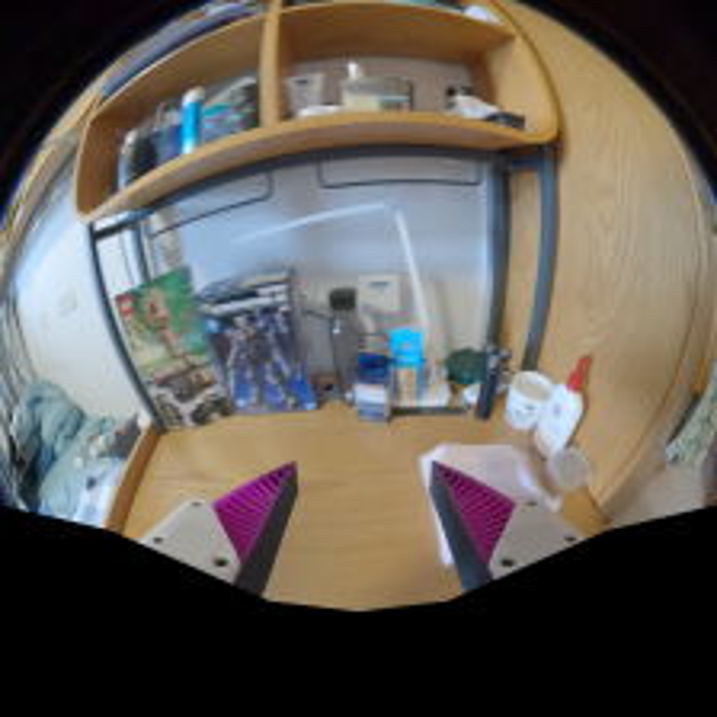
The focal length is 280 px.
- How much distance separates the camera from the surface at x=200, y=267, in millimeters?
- 589 mm from the camera.
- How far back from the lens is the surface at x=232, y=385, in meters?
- It's roughly 0.57 m from the lens.
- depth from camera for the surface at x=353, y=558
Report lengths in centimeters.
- I'd estimate 33 cm.
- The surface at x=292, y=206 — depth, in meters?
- It's 0.54 m away.
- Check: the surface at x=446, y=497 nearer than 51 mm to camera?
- no
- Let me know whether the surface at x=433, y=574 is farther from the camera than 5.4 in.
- yes
